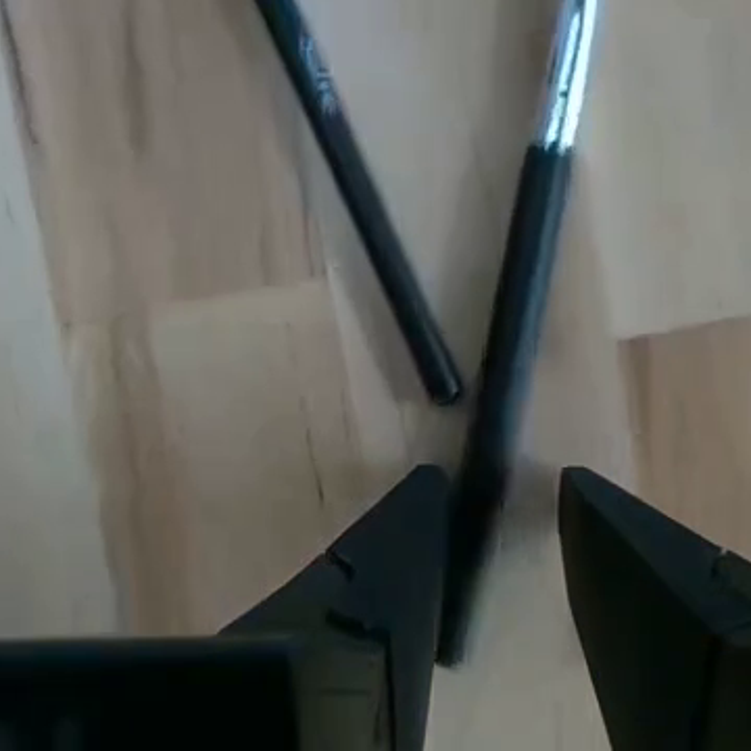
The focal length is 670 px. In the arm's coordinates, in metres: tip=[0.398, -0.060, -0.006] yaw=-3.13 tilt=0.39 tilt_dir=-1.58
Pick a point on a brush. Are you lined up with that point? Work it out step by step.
Brush: pixel (514, 293)
Spot straight below the gripper: (511, 489)
Offset right in the image ≈ -0.001 m
Offset up in the image ≈ 0.031 m
Image right, in the arm's axes = (cos(yaw), sin(yaw)) = (cos(-3.13), sin(-3.13)) = (-1.000, -0.012)
Image up, in the arm's axes = (-sin(yaw), cos(yaw)) = (0.012, -1.000)
Move = offset right * image right + offset up * image up = -0.001 * (-1.000, -0.012) + 0.031 * (0.012, -1.000) = (0.001, -0.031) m
New position = tip + move = (0.398, -0.060) + (0.001, -0.031) = (0.399, -0.091) m
Distance to move = sqrt(0.001^2 + (-0.031)^2) = 0.031 m
Lined up (within 0.02 m)? 0.031 >= 0.02, so no
